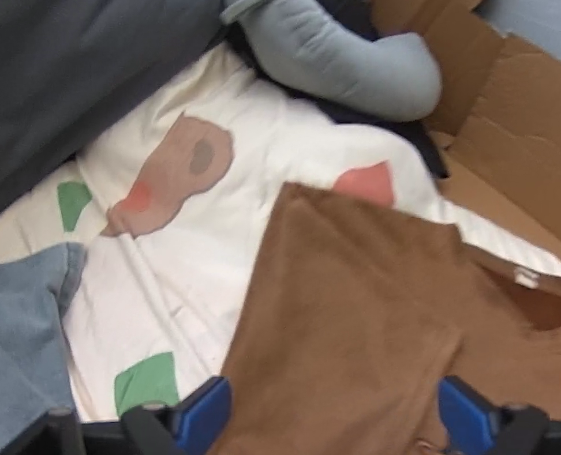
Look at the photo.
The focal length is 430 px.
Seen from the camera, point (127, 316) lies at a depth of 28.3 centimetres.
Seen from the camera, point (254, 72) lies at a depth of 45.7 centimetres.
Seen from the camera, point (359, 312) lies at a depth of 31.2 centimetres.
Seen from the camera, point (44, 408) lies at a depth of 20.6 centimetres.
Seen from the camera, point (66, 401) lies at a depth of 22.9 centimetres.
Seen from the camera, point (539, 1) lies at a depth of 40.9 centimetres.
